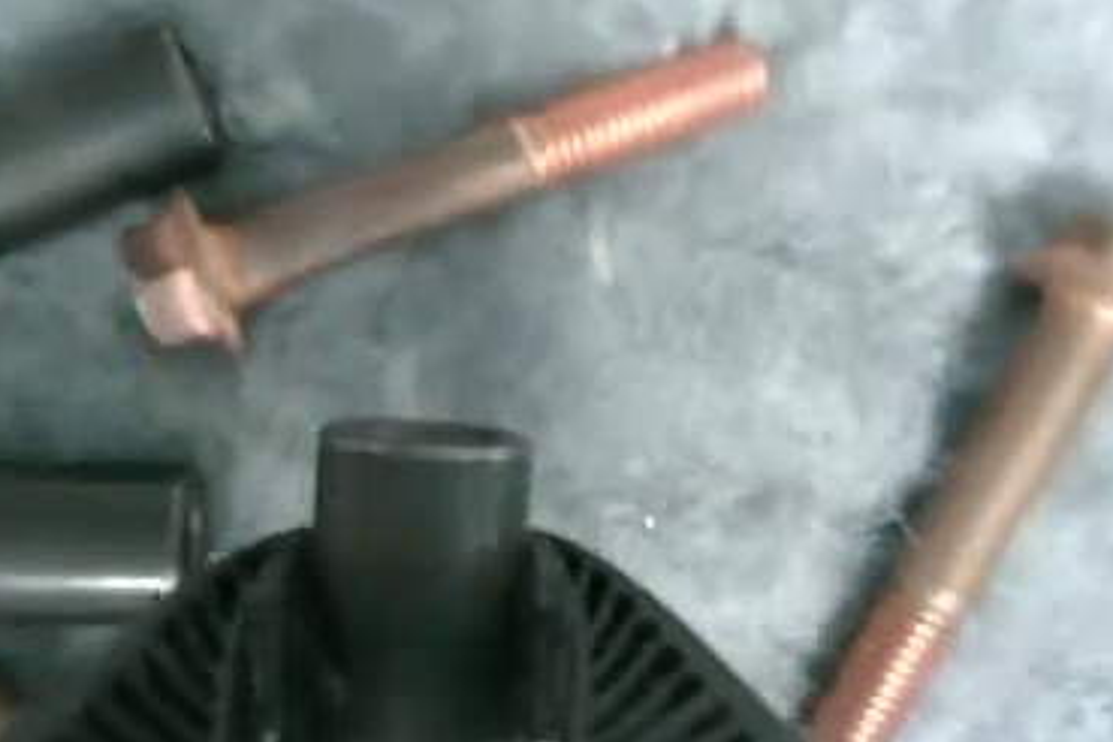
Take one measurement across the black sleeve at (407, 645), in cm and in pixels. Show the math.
Actual size ≈ 2.3 cm
Edges: (283, 637), (533, 655)
Size in the image = sqrt((533 - 283)^2 + (655 - 637)^2) = 251 px
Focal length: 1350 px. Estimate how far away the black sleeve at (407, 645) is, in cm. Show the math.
Distance from the camera = focal length * actual size / size in the image = 1350 * 2.3 / 251 = 12.4 cm
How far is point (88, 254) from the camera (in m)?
0.153
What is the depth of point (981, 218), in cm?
15.3
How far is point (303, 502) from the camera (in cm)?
15.1
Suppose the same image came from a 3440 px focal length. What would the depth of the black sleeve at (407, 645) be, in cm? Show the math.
Distance from the camera = focal length * actual size / size in the image = 3440 * 2.3 / 251 = 31.5 cm
